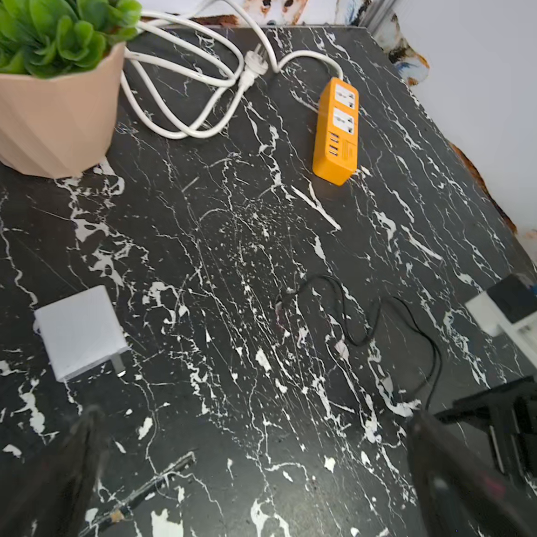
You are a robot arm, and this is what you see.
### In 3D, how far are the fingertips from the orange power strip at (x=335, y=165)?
0.354 m.

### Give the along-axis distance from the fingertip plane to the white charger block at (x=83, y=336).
0.118 m.

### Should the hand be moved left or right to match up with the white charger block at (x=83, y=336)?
Left.

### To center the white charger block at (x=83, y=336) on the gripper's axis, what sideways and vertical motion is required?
Left by 0.127 m; down by 0.069 m.

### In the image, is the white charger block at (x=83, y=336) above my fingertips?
Yes.

